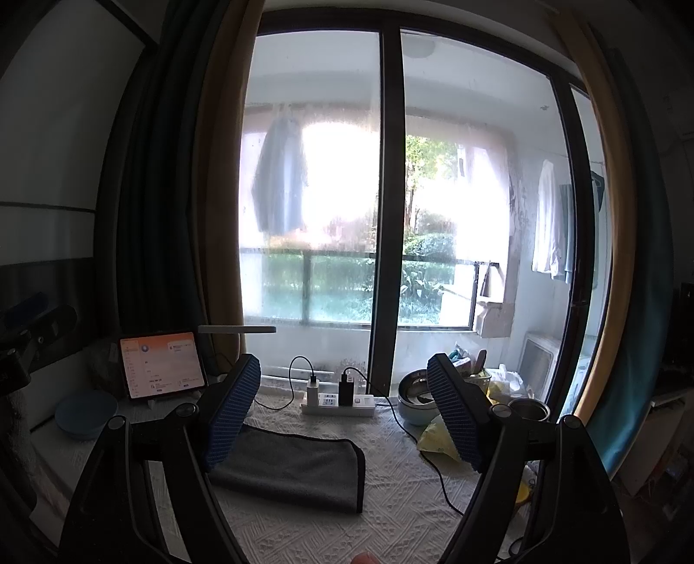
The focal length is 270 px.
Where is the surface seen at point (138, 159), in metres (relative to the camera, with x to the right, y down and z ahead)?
(-0.617, -0.373, 0.562)

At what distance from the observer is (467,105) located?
0.722 m

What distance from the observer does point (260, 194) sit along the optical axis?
771 millimetres

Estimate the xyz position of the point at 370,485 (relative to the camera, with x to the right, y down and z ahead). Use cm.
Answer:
(4.9, 36.8, 38.3)

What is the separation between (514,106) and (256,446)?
1.381m

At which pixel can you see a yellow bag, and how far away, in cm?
[433, 434], 46.0 cm

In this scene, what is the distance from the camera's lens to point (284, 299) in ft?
2.700

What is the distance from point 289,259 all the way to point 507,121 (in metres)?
0.958

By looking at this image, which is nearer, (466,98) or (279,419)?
(279,419)

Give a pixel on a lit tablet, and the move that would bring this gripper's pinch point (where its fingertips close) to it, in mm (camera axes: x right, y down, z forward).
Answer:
[160, 368], offset (-493, 191, 440)

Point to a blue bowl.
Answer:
(85, 412)

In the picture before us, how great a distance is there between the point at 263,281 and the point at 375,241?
0.369m

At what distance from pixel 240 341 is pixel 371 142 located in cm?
72.3

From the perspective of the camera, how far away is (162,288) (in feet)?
2.178

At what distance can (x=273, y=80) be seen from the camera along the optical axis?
716 millimetres

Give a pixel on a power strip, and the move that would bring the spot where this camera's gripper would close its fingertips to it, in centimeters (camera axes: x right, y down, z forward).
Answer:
(338, 403), offset (-1.5, 27.2, 51.2)

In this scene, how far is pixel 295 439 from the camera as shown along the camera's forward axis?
0.509m

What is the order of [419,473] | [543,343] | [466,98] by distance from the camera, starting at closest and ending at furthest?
[419,473]
[466,98]
[543,343]

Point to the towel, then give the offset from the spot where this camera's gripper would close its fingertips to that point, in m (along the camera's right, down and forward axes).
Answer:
(296,469), offset (-0.091, 0.316, 0.282)

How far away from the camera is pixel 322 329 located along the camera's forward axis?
33.18 inches

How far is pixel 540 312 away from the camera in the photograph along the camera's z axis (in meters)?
0.862

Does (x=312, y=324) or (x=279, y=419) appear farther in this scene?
(x=312, y=324)
